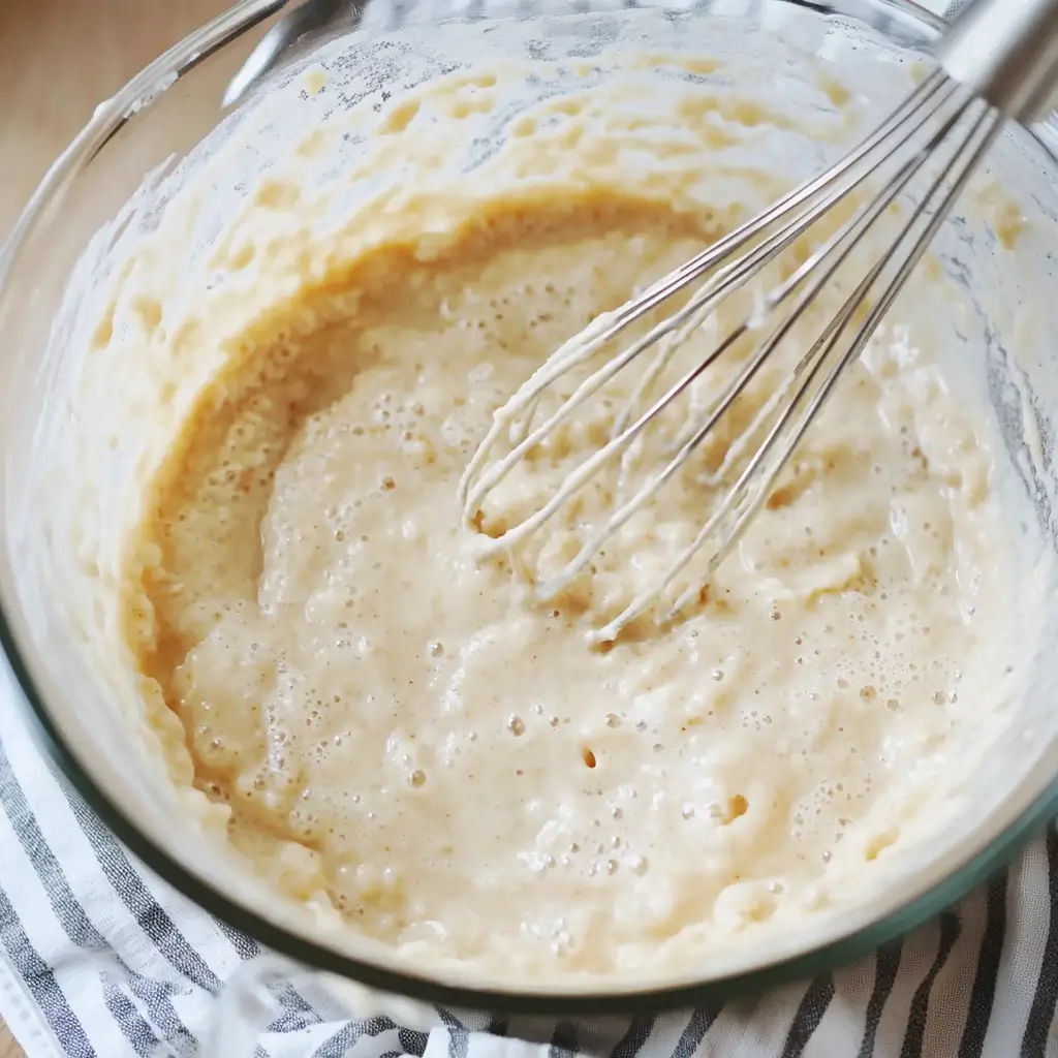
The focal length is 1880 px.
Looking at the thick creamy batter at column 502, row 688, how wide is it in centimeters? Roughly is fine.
About 18 centimeters

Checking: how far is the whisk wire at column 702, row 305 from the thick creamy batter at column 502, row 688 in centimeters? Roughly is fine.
About 9 centimeters

